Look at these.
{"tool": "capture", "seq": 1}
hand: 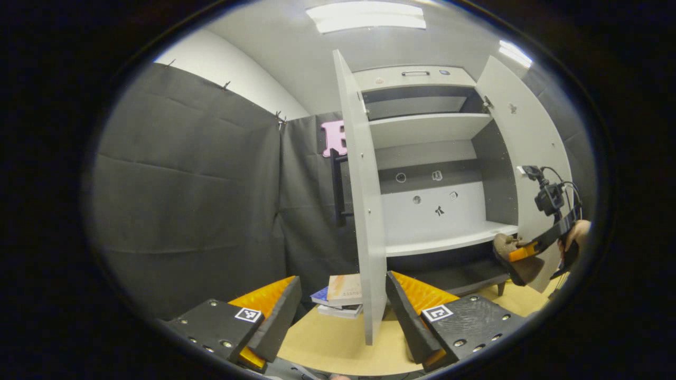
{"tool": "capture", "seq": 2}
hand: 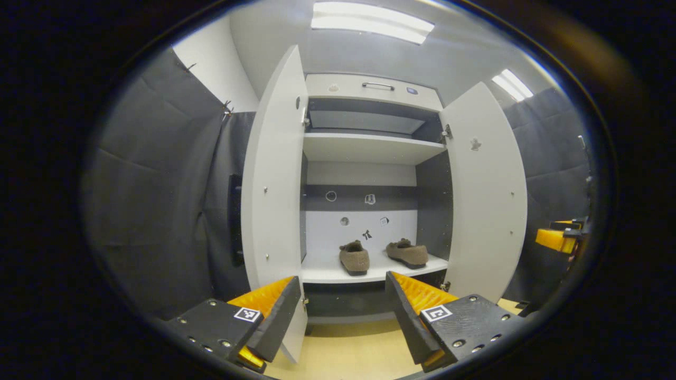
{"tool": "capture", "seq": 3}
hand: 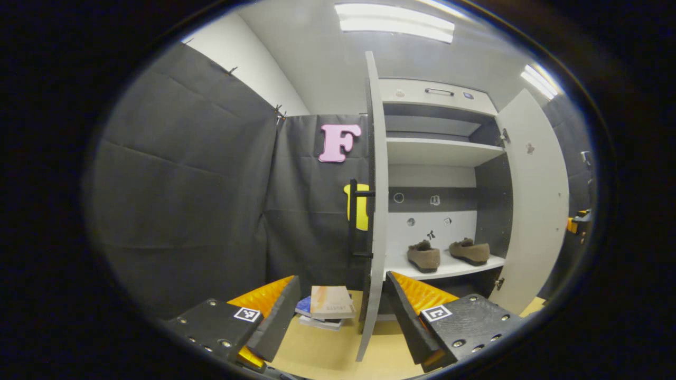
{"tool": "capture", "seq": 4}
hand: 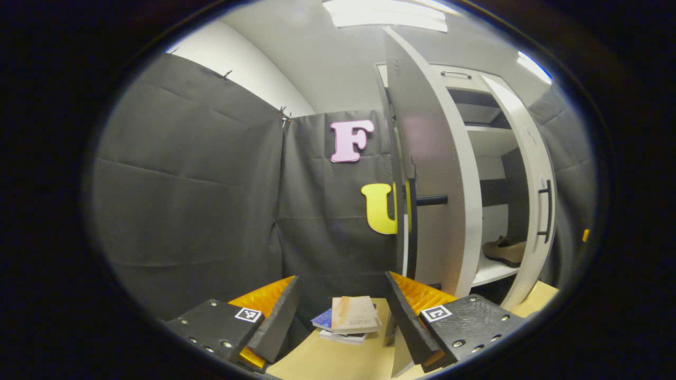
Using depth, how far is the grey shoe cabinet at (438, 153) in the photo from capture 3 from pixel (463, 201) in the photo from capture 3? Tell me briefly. I'd say 33.1 centimetres.
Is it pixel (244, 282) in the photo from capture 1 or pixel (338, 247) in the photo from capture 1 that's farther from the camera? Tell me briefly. Pixel (338, 247) in the photo from capture 1 is more distant.
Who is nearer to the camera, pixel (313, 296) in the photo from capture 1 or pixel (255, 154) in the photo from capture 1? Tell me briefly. Pixel (313, 296) in the photo from capture 1, it seems.
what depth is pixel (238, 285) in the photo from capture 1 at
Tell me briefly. Pixel (238, 285) in the photo from capture 1 sits about 71.1 centimetres away.
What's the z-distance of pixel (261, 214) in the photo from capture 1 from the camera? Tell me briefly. Pixel (261, 214) in the photo from capture 1 sits about 102.5 centimetres away.
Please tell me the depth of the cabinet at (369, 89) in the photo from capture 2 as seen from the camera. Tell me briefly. It's 48.6 centimetres away.
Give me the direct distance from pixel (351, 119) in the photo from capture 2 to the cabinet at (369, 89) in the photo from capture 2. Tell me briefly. Straight line: 17.9 centimetres.
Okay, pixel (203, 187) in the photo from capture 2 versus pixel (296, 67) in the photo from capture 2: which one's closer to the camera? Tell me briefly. That would be pixel (296, 67) in the photo from capture 2.
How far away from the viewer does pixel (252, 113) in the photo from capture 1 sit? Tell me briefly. Close to 110.3 centimetres.
